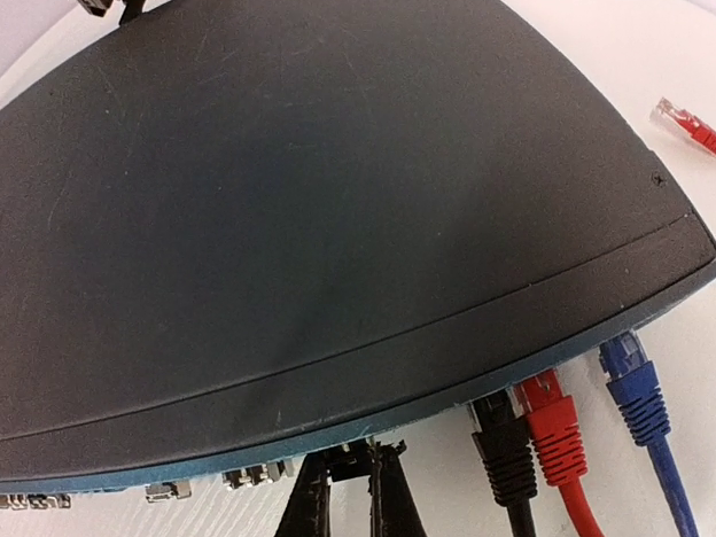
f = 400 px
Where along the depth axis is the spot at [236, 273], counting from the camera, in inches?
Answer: Around 3.8 inches.
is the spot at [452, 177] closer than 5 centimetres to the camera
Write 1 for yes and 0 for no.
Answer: 0
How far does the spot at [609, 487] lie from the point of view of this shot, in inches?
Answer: It's 4.0 inches away.
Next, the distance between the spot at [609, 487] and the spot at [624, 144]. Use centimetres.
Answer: The distance is about 11.1 centimetres.
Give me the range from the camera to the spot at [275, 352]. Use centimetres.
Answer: The spot at [275, 352] sits about 8.5 centimetres away.
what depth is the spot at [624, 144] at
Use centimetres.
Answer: It's about 9.4 centimetres away.
